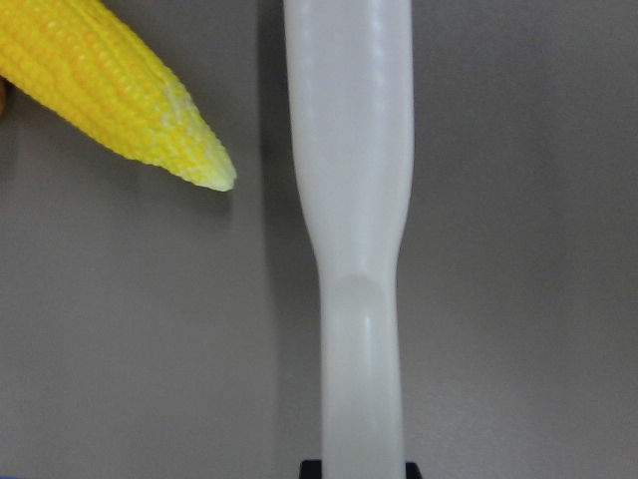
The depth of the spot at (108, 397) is 23.6 cm.
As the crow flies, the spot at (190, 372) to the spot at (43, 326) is 7.9 cm.
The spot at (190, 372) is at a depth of 23.1 cm.
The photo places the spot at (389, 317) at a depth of 14.2 cm.
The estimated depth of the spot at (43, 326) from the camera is 23.3 cm.
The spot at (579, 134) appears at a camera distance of 20.4 cm.
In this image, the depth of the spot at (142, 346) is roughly 23.1 cm.
